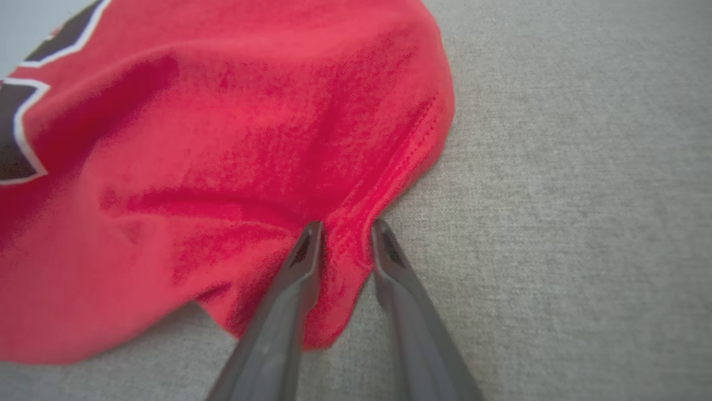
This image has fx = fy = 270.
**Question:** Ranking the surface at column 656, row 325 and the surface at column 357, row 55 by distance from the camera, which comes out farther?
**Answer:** the surface at column 357, row 55

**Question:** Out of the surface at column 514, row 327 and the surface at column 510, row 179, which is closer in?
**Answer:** the surface at column 514, row 327

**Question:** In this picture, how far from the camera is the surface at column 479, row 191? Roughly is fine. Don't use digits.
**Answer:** ten centimetres

